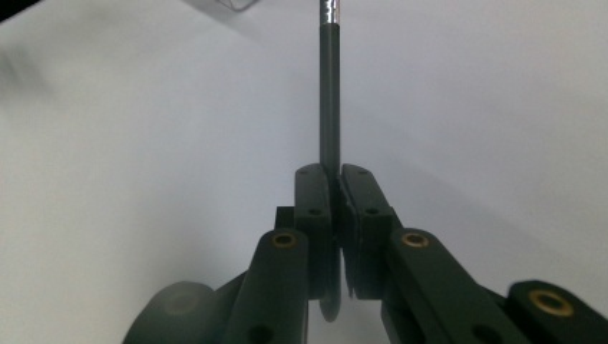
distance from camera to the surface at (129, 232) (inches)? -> Approximately 6.9 in.
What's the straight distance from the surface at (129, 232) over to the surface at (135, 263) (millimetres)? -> Approximately 20 mm.
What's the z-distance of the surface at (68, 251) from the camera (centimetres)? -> Approximately 18.0 cm.
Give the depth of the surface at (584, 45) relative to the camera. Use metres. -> Approximately 0.165 m.
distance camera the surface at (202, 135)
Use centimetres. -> Approximately 19.9 cm.
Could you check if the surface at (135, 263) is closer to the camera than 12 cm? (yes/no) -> No.
